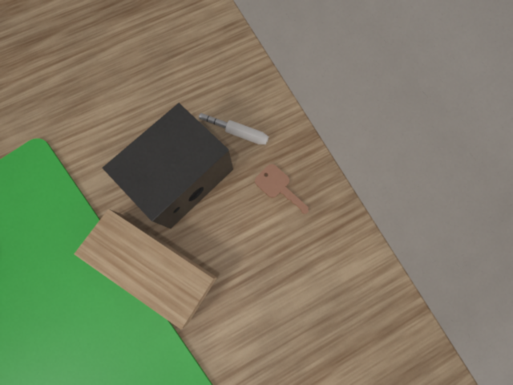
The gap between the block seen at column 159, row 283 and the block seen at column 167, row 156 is 1.2 cm.
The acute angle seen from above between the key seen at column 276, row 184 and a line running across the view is 44 deg.
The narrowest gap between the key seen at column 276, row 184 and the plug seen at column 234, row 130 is 2.0 cm.
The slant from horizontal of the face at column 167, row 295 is 0 deg.
